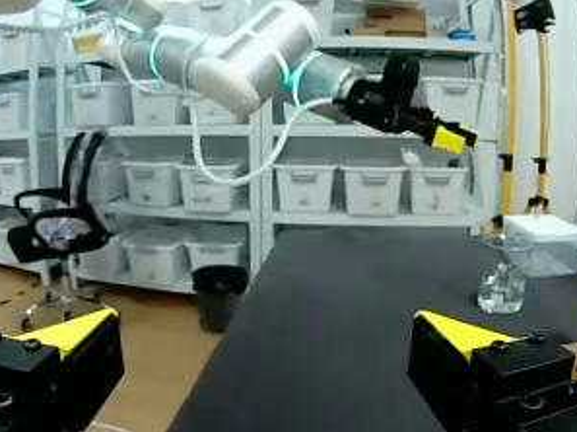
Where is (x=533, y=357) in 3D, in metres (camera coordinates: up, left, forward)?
(-0.030, -0.050, 0.070)

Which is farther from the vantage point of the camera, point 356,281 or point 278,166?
point 278,166

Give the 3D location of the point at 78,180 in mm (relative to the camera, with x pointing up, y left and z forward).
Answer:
(154, 998, 1772)

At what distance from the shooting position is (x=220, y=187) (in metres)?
1.929

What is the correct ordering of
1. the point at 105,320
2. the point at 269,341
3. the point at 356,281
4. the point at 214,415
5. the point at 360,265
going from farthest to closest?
1. the point at 360,265
2. the point at 356,281
3. the point at 269,341
4. the point at 214,415
5. the point at 105,320

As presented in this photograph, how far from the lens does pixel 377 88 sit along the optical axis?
0.557m

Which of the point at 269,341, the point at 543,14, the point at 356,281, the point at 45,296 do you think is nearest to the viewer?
the point at 269,341

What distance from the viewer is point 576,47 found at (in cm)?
202.1

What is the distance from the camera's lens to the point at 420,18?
6.252ft

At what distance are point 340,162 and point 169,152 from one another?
3.383 ft

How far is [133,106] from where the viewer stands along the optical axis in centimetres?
207.0

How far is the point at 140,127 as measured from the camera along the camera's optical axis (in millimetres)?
1973

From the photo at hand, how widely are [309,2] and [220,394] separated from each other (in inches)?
72.55

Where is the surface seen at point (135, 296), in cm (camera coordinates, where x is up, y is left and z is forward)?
(-47.9, 87.3, 222.0)

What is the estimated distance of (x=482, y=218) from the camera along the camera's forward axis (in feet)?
6.212

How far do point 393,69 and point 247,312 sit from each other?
0.372m

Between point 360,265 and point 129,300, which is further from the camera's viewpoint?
point 129,300

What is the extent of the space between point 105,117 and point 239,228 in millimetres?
950

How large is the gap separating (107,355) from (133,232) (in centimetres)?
230.7

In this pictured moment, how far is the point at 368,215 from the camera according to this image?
191.5cm

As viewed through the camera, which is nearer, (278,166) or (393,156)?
(278,166)

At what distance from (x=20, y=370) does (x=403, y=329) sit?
40.9 cm

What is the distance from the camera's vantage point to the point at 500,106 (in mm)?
1699
